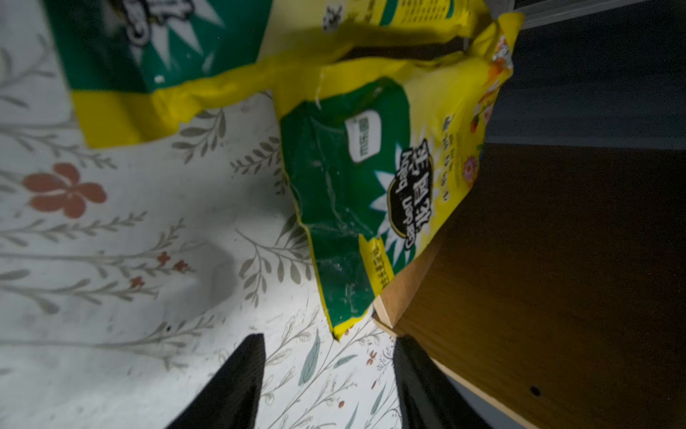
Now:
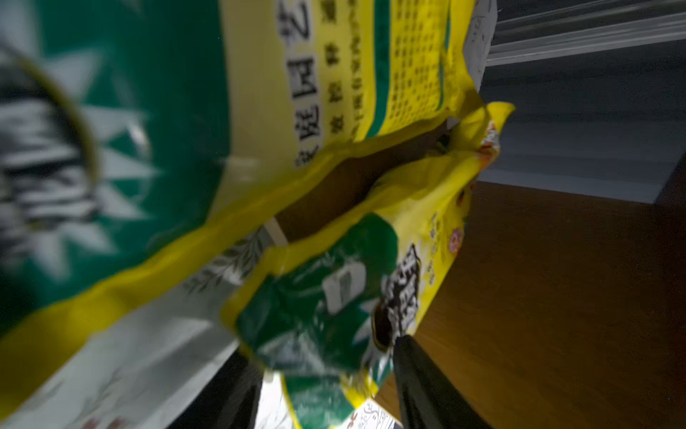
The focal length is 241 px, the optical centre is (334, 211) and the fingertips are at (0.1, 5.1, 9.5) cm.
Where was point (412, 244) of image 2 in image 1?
[424, 138]
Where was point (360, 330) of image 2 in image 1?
[377, 201]
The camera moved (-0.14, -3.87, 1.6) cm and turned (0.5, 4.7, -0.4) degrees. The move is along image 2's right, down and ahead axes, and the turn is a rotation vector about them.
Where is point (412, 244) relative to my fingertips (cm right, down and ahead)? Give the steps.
In image 1: (424, 138)
Lens distortion: small
With the camera's turn undone = (424, 138) rotated by (-0.5, -4.7, 0.4) degrees = (402, 143)
Disparity in y = 143 − 244 = -101 px
Pixels from centre = 143 − 211 = -68 px
Depth = (focal length × move down − pixels from centre × move ahead) / disparity = (241 × (-3.87) − (-68) × 1.6) / (-101) = (-932.67 − (-108.8)) / (-101) = -823.87 / (-101) = 8.2 cm
Right of the camera = (x − centre x) × depth / focal length = (412 − 334) × 8.2 / 241 = 2.7 cm
Down from the camera = (y − centre y) × depth / focal length = (244 − 211) × 8.2 / 241 = 1.1 cm
From the fingertips = (right, down, depth) − fingertips = (2.7, 1.1, 8.2) − (0.1, 5.1, 9.5) = (2.6, -4.0, -1.3) cm
Would closing now pinch that exact spot? no
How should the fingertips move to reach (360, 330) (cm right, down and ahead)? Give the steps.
In image 1: (377, 201)
Lens distortion: small
With the camera's turn undone = (377, 201) rotated by (-0.5, -4.7, 0.4) degrees = (357, 203)
Disparity in y = 203 − 330 = -127 px
Pixels from centre = 203 − 211 = -8 px
Depth = (focal length × move down − pixels from centre × move ahead) / disparity = (241 × (-3.87) − (-8) × 1.6) / (-127) = (-932.67 − (-12.8)) / (-127) = -919.87 / (-127) = 7.2 cm
Right of the camera ≈ 0.8 cm
Down from the camera ≈ 3.4 cm
From the fingertips = (right, down, depth) − fingertips = (0.8, 3.4, 7.2) − (0.1, 5.1, 9.5) = (0.7, -1.7, -2.3) cm
Would closing now pinch that exact spot? no
